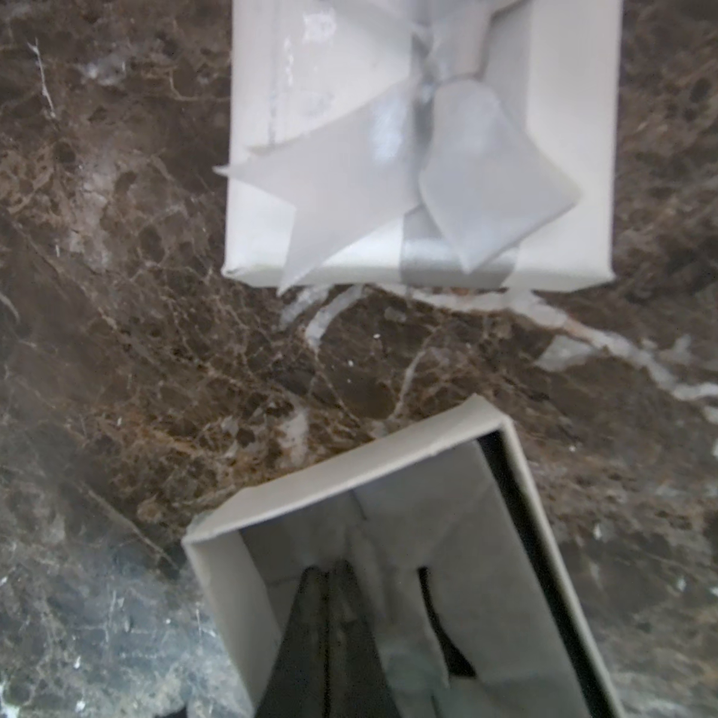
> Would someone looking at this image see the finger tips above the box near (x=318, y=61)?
no
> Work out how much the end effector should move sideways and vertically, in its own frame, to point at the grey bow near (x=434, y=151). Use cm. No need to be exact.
right: 2 centimeters, up: 9 centimeters
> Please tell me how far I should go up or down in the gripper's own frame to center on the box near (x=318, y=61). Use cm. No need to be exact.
up: 10 centimeters
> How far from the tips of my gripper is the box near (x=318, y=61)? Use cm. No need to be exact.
10 centimeters
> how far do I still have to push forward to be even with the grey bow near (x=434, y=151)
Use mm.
13 millimeters
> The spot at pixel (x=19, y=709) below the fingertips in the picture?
yes
